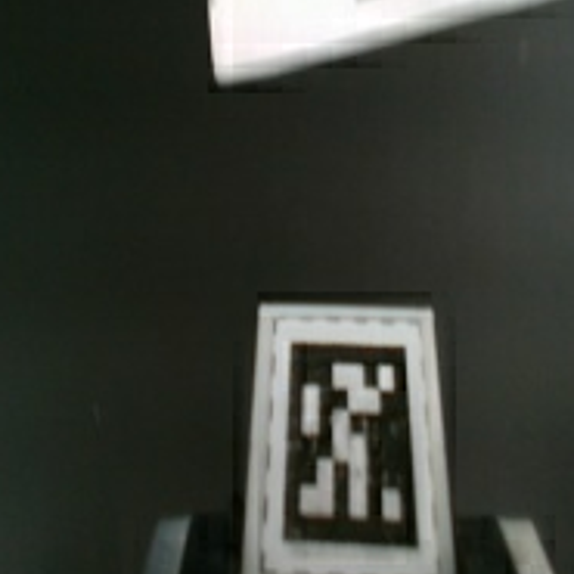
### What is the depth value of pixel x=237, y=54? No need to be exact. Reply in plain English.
Measured from the camera, pixel x=237, y=54 is 173 mm away.

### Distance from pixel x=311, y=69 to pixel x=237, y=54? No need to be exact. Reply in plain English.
Measured point to point, pixel x=237, y=54 and pixel x=311, y=69 are 26 mm apart.

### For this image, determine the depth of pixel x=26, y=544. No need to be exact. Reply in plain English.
From the lens, pixel x=26, y=544 is about 167 mm away.

